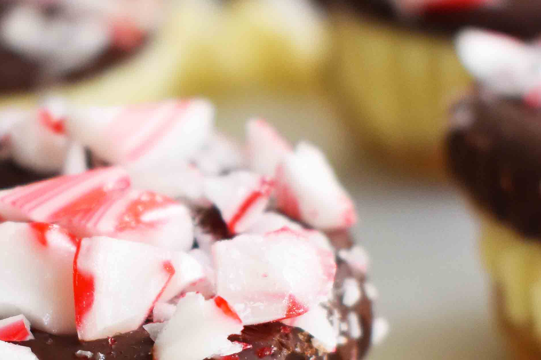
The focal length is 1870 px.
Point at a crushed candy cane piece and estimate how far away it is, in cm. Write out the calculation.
Pixel: (144, 131)
Endpoints: (68, 134), (211, 128)
Span in the image = √((211 - 68)² + (134 - 128)²) = 143 px
True span ≈ 1.2 cm
Distance = focal length · true span / span in the image = 1870 · 1.2 / 143 = 15.7 cm
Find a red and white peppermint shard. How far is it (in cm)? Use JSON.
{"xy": [97, 208], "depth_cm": 14.4}
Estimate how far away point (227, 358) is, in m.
0.14
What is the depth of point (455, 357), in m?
0.18
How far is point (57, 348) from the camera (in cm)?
13.7
